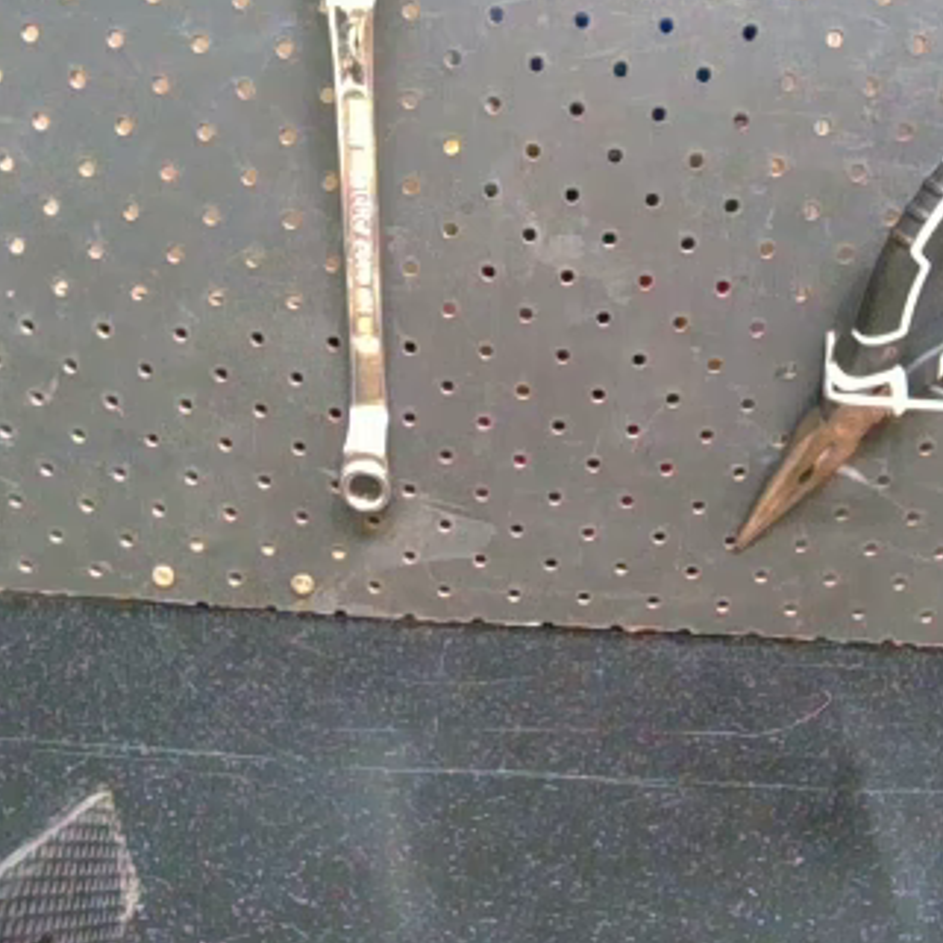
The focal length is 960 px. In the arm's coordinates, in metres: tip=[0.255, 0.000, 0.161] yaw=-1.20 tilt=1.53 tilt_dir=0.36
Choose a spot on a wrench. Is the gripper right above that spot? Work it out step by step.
Wrench: pixel (356, 239)
Going straight down, the gripper lands: below the picture
Error right in the picture ≈ -0.080 m
Error up in the picture ≈ 0.232 m
Picture right, in the arm's axes = (cos(yaw), sin(yaw)) = (cos(-1.20), sin(-1.20)) = (0.362, -0.932)
Picture up, in the arm's axes = (-sin(yaw), cos(yaw)) = (0.932, 0.362)
Move = error right · picture right + error up · picture up = -0.080 · (0.362, -0.932) + 0.232 · (0.932, 0.362) = (0.187, 0.159) m
New position = tip + move = (0.255, 0.000) + (0.187, 0.159) = (0.442, 0.159) m
Length of the move = √(0.187² + 0.159²) = 0.245 m
Lined up (within 0.02 m)? 0.245 ≥ 0.02, so no
